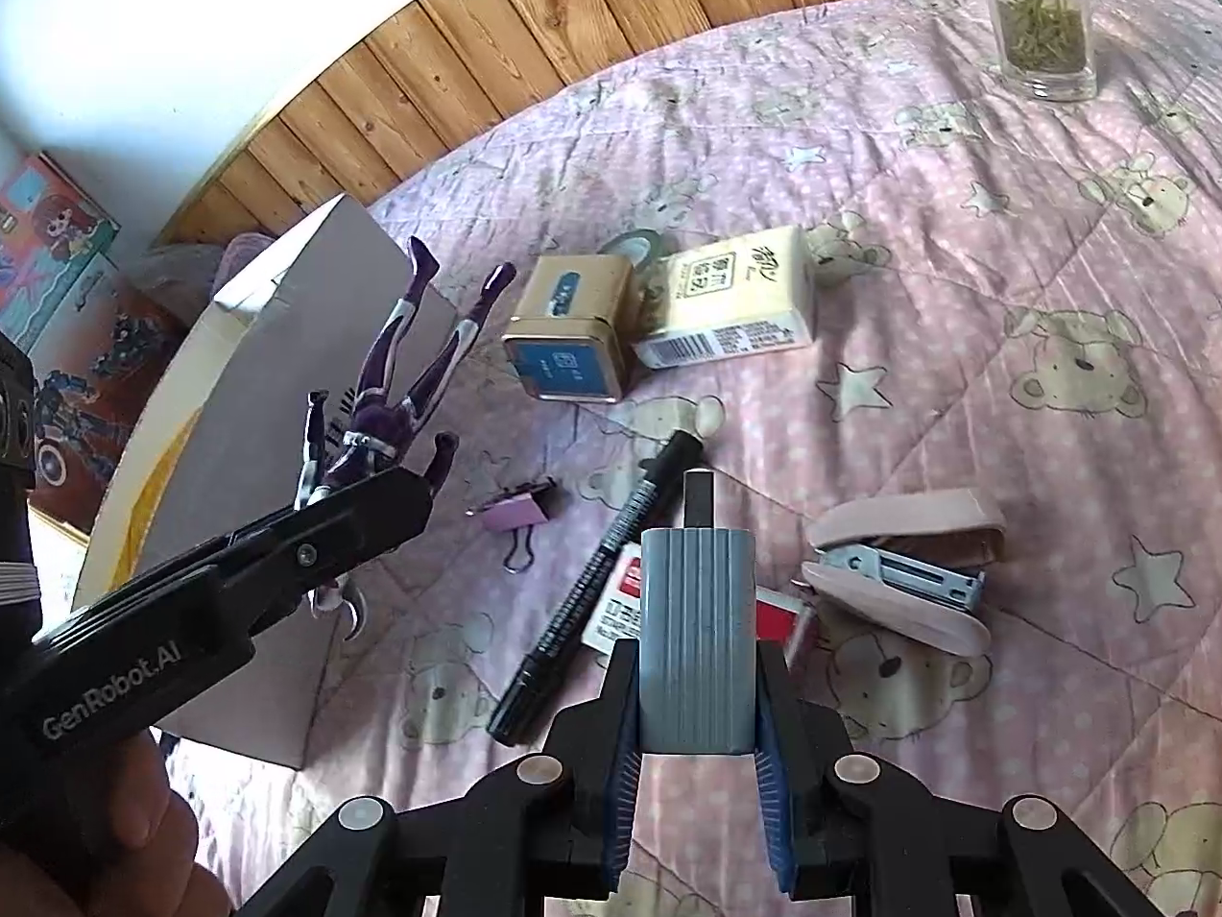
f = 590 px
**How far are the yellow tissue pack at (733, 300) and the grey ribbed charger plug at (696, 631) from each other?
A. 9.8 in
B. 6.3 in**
B.

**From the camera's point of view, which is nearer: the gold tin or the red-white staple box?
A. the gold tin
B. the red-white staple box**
B.

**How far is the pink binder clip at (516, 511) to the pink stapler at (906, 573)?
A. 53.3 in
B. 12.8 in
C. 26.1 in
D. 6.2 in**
D.

